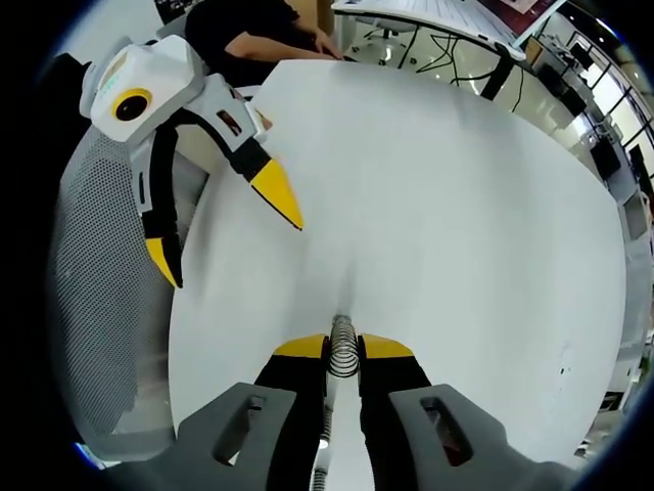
Prompt: How far is it from the spring at (343, 347) over to point (248, 239) (cm)? No need to be exact. Answer in JSON.
Response: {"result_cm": 15}

Prompt: How far does point (200, 155) lie from the point of view of this shot (cm)? No need to be exact. Answer in JSON.
Response: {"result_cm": 24}

Prompt: Estimate, in the real 3D scene, the distance from point (272, 219) to point (200, 155). Measure in cm. No need to be exact. Answer in JSON.
Response: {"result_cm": 15}

Prompt: Between point (281, 353) and point (326, 294), how far is it (cm)? No need to be exact. Answer in JSON.
Response: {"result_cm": 11}

